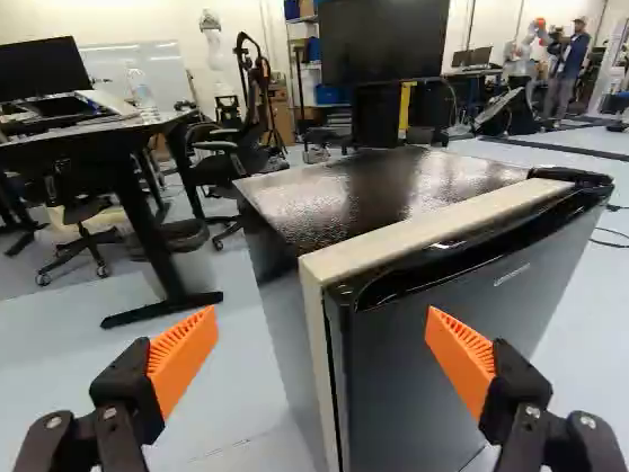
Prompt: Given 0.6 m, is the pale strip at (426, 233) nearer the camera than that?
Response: Yep.

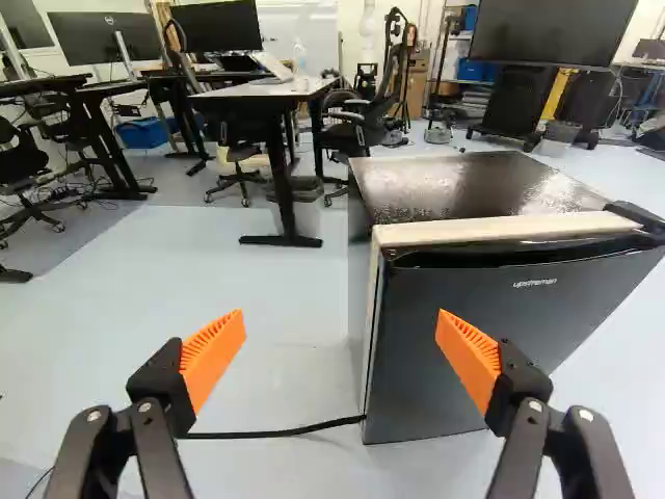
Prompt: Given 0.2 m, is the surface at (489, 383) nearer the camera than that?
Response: Yep.

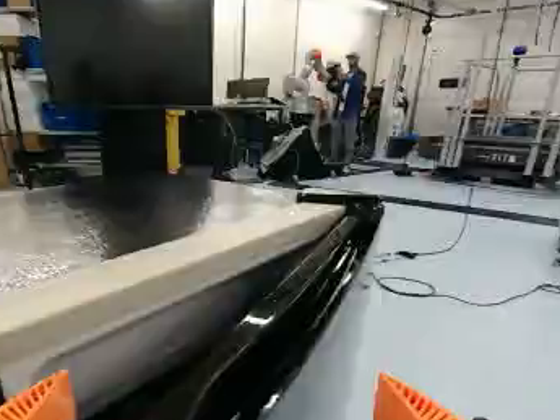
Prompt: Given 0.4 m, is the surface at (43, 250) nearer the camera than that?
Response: Yep.

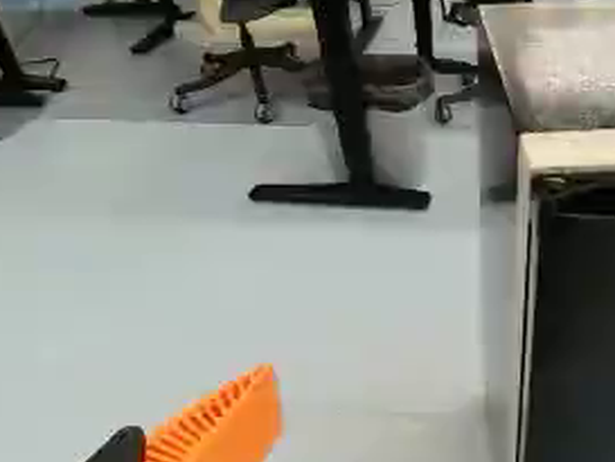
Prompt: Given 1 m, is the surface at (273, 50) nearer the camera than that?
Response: Nope.

